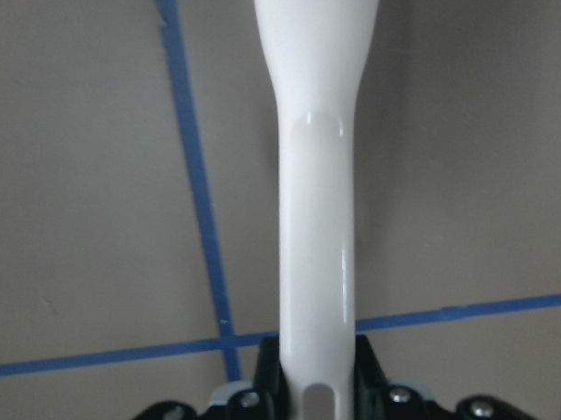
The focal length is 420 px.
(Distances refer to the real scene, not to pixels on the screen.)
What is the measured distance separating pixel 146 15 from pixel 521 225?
9.18 inches

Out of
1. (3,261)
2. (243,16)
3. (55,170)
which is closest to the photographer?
(243,16)

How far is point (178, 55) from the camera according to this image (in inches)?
7.98

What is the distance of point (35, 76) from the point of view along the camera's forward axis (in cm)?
20.4

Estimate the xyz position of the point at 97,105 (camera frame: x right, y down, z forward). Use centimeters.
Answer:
(-9.1, -5.2, 21.1)

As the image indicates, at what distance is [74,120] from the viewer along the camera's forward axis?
0.700 ft

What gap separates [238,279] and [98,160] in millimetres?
103

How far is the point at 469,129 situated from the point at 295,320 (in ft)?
0.497

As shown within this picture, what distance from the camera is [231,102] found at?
21.2cm

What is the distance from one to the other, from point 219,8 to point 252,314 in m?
0.175

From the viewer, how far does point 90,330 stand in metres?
0.266

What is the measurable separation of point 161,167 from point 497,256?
0.204 m

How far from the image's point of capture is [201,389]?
11.30 inches

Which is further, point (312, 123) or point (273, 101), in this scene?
point (273, 101)

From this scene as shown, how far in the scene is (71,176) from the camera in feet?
0.740

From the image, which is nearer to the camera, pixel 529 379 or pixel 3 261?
pixel 3 261

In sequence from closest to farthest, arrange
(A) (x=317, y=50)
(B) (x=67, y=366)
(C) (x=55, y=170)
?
(A) (x=317, y=50)
(C) (x=55, y=170)
(B) (x=67, y=366)

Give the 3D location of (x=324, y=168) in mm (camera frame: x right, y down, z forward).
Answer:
(14, -14, 136)

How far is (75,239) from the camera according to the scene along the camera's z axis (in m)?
0.241

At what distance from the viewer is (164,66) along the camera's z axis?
0.204 m

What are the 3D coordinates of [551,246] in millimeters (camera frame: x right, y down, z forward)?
(165, 22, 253)

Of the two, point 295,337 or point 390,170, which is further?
point 390,170

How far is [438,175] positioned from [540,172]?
0.192 ft
